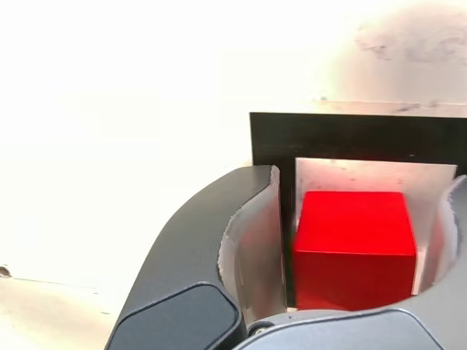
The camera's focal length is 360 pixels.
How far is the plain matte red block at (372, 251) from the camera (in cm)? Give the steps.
Physical span ≈ 3.9 cm
Edge pixels: (294, 251), (416, 251)
Span in pixels = 416 − 294 = 122 px
Distance from the camera = focal length × physical span ÷ span in pixels = 360 × 3.9 ÷ 122 = 11.5 cm
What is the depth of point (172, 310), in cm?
7.0
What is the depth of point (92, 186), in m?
0.172
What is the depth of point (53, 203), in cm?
18.2
